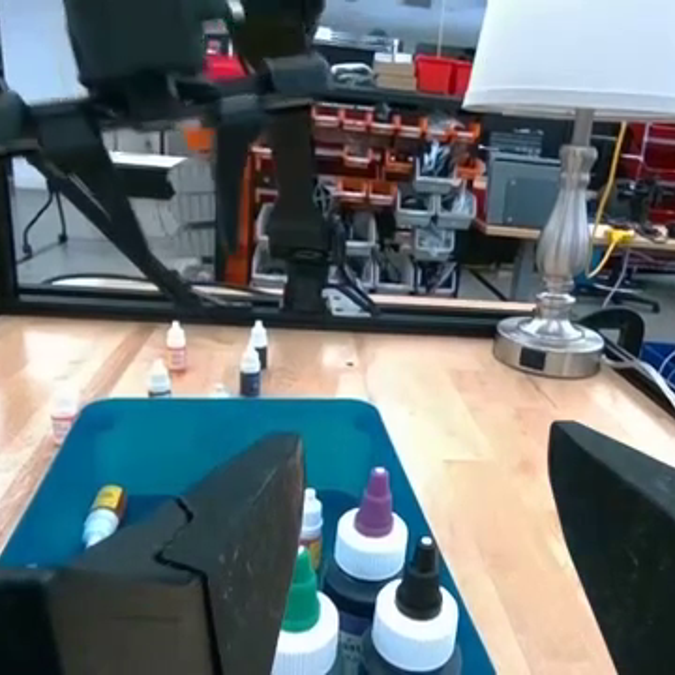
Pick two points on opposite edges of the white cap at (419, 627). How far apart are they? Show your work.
True span ≈ 2.7 cm
Opposite edges: (373, 620), (456, 634)
Span in the image = √((456 - 373)² + (634 - 620)²) = 84 px
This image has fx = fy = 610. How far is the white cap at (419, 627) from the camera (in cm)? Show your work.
Depth = focal length × true span / span in the image = 610 × 2.7 / 84 = 19.6 cm
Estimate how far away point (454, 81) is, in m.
2.10
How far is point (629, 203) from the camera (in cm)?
281.9
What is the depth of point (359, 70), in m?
2.12
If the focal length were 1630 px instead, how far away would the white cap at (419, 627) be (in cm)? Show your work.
Depth = focal length × true span / span in the image = 1630 × 2.7 / 84 = 52.4 cm
